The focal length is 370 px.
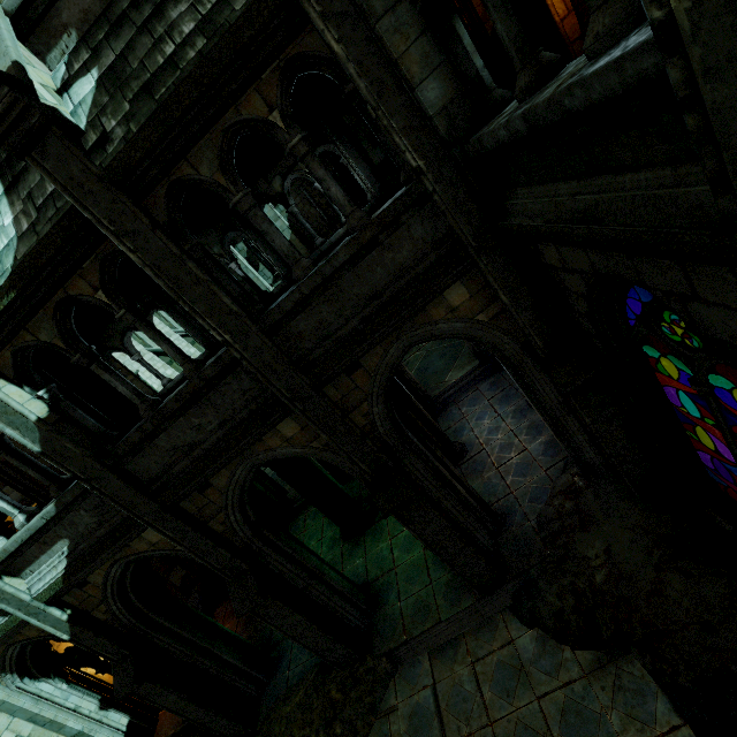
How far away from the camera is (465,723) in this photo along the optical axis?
568cm

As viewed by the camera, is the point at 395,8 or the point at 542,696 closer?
the point at 395,8

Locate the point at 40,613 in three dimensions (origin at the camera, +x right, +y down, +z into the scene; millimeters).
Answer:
(-5779, 4316, 6500)

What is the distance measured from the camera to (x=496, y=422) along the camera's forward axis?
9.81 meters

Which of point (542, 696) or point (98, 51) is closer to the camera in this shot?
point (98, 51)

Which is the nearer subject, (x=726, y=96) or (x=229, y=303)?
(x=726, y=96)

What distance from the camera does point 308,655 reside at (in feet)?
27.3

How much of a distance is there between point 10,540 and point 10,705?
4680 millimetres

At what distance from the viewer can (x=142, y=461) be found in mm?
5754

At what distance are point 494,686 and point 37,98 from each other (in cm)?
969

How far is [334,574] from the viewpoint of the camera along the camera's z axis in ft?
24.9

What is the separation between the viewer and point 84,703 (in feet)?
27.1

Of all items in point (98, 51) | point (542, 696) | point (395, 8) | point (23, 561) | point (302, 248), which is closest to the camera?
point (395, 8)

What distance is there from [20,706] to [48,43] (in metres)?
11.9

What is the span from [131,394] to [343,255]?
12.4 ft

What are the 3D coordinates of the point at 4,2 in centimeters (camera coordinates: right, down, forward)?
(-443, -445, 448)

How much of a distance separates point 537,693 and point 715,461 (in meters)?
4.26

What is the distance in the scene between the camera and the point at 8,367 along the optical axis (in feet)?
16.9

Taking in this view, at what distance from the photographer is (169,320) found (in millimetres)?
21281

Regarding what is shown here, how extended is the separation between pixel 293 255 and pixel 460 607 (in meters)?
6.82

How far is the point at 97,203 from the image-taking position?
13.6ft

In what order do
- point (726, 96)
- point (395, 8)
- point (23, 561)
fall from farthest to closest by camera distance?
point (23, 561) > point (395, 8) > point (726, 96)

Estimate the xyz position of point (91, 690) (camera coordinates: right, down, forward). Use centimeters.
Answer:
(-630, 732, 838)
